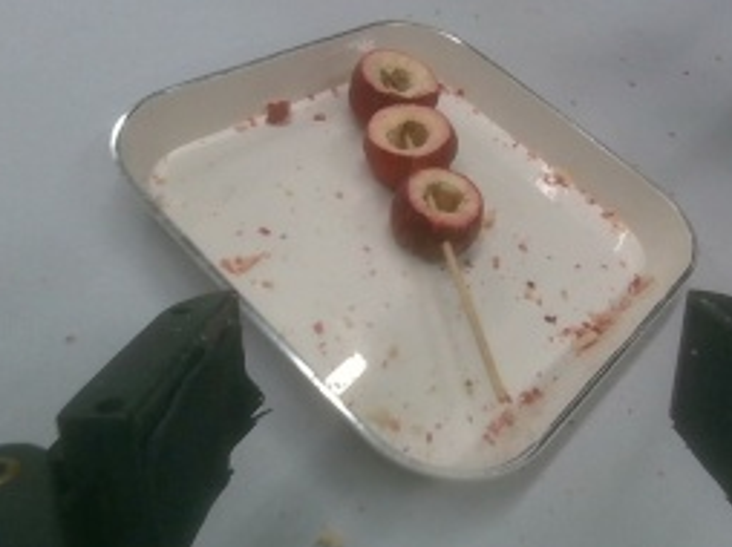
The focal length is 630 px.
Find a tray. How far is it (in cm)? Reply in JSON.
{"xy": [263, 194], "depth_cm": 19.6}
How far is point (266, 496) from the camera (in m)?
0.14
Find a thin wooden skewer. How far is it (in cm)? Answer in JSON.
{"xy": [448, 254], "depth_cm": 18.7}
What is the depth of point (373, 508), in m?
0.15
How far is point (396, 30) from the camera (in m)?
0.25
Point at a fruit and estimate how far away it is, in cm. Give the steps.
Position in the image: (410, 142)
Endpoints: (368, 157), (448, 124)
Span in the image = √((448 - 368)² + (157 - 124)²) = 87 px
Real span ≈ 2.9 cm
Distance from the camera = focal length · real span / span in the image = 630 · 2.9 / 87 = 21.0 cm
